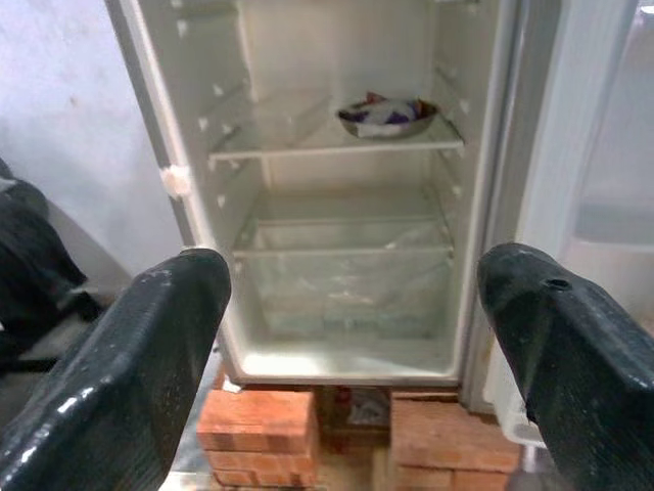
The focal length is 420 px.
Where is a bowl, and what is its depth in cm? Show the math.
Position in the image: (387, 115)
Edges: (336, 115), (435, 115)
Size in the image = 435 - 336 = 99 px
Physical size ≈ 15.3 cm
Distance from the camera = focal length · physical size / size in the image = 420 · 15.3 / 99 = 64.9 cm
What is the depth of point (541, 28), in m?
0.406
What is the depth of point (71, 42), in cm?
92.1
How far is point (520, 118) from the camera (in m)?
0.455
